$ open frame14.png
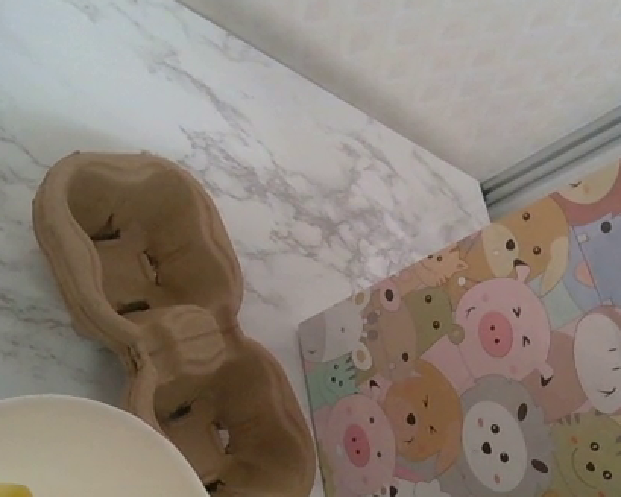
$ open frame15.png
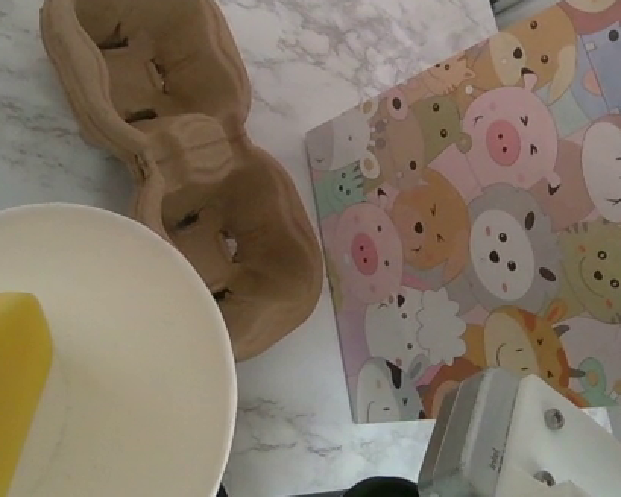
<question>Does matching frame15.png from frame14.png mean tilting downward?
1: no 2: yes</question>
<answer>2</answer>
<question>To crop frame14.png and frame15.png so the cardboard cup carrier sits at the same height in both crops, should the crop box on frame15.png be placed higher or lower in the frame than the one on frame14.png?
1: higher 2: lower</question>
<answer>1</answer>
